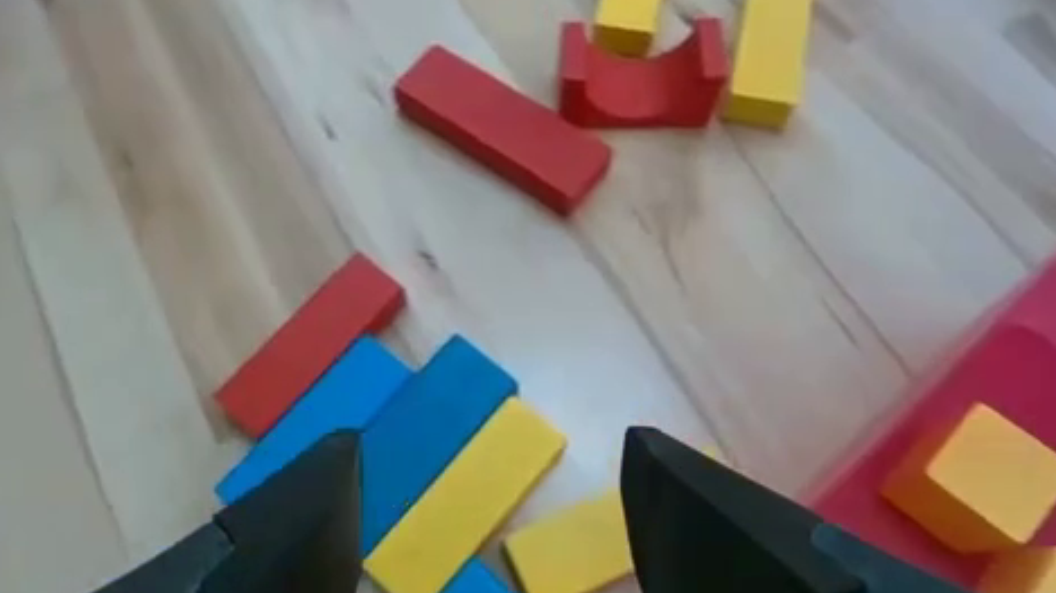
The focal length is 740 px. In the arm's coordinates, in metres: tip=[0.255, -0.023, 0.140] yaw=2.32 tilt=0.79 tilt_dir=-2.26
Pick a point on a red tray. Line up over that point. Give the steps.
Red tray: at (1041, 402)
Spot straight below the gripper: (508, 571)
Error right in the picture: about 0.181 m
Error up in the picture: about 0.055 m
Picture right, in the arm's axes = (cos(yaw), sin(yaw)) = (cos(2.32), sin(2.32)) = (-0.681, 0.732)
Picture up, in the arm's axes = (-sin(yaw), cos(yaw)) = (-0.732, -0.681)
Move = error right * picture right + error up * picture up = 0.181 * (-0.681, 0.732) + 0.055 * (-0.732, -0.681) = (-0.164, 0.095) m
Goal = tip + move = (0.255, -0.023) + (-0.164, 0.095) = (0.091, 0.072) m
Distance to move = sqrt((-0.164)^2 + 0.095^2) = 0.190 m
Lined up before moving (within 0.02 m)? 0.190 >= 0.02, so no
